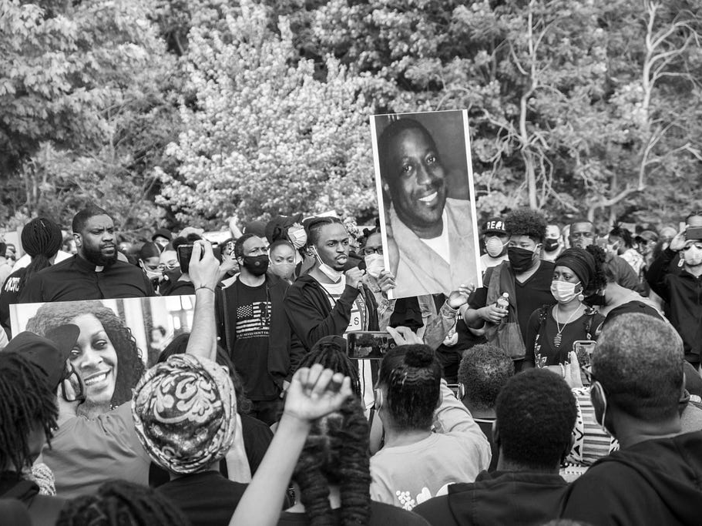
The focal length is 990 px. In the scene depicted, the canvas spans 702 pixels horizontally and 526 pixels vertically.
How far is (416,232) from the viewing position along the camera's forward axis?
7.39m

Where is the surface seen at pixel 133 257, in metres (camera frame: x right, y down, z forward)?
(-2.97, -0.07, 13.46)

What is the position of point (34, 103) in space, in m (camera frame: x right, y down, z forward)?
(-5.21, -2.62, 16.16)

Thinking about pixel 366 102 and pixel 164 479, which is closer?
pixel 164 479

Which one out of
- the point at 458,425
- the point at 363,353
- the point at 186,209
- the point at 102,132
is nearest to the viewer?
the point at 458,425

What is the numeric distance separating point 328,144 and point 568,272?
20.0 meters

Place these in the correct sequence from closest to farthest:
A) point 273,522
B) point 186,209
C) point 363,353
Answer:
1. point 273,522
2. point 363,353
3. point 186,209

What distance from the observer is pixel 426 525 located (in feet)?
9.94

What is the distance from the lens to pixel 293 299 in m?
7.00

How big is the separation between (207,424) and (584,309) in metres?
4.58

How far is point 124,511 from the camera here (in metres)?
2.05

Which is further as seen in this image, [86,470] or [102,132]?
[102,132]

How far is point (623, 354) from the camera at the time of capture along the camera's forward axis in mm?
3115

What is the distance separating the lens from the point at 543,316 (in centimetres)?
719

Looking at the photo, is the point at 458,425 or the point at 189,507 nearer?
the point at 189,507

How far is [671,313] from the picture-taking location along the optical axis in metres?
10.7

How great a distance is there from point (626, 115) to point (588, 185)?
2.33 m

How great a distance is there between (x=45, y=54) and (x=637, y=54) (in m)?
20.5

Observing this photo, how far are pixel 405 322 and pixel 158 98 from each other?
23525 mm

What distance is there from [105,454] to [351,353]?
2037 millimetres

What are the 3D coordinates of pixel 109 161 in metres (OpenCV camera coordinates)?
(-7.44, -3.14, 30.33)

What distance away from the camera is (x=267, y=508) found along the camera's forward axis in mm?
2580

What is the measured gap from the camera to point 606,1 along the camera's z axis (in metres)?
28.9
